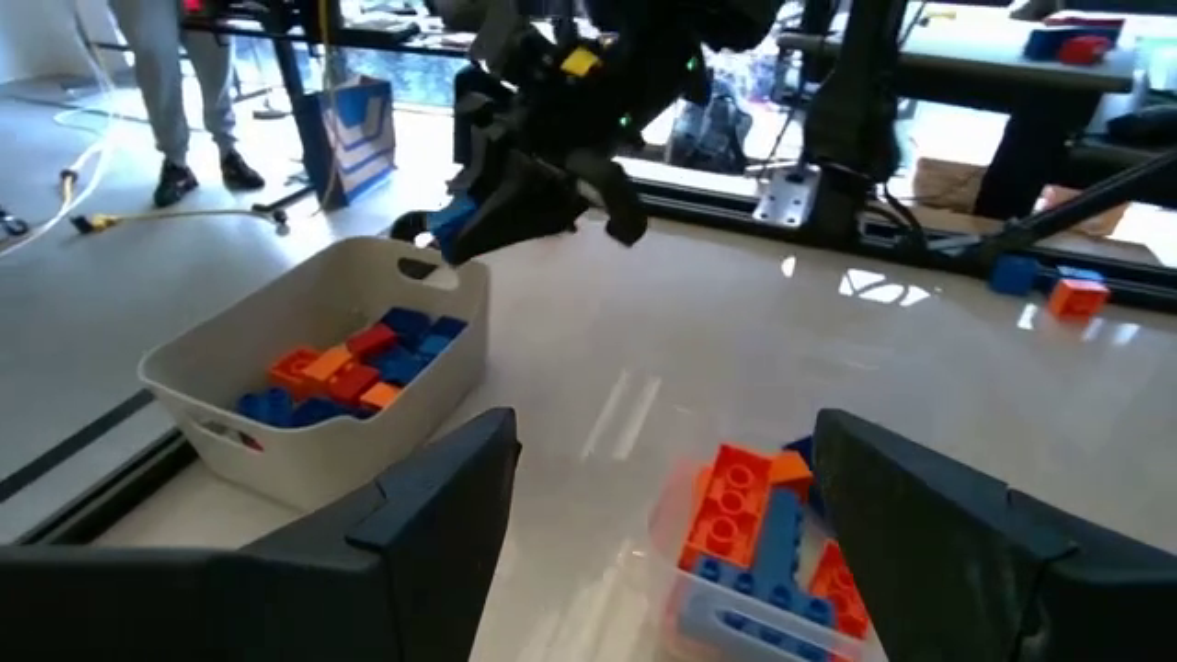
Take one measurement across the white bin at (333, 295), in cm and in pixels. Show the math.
Actual size ≈ 21.2 cm
Opposite edges: (198, 451), (487, 282)
Size in pixels = √((487 − 198)² + (451 − 282)²) = 335 px
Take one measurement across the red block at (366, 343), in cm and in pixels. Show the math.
Actual size ≈ 3.4 cm
Opposite edges: (350, 352), (393, 331)
Size in pixels = √((393 − 350)² + (352 − 331)²) = 48 px
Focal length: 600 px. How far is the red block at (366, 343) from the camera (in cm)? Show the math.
Depth = focal length × actual size ÷ size in pixels = 600 × 3.4 ÷ 48 = 42.5 cm
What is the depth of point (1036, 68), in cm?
77.9
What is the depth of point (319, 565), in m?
0.054
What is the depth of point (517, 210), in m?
0.362
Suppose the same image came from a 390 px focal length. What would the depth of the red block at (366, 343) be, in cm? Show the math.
Depth = focal length × actual size ÷ size in pixels = 390 × 3.4 ÷ 48 = 27.6 cm
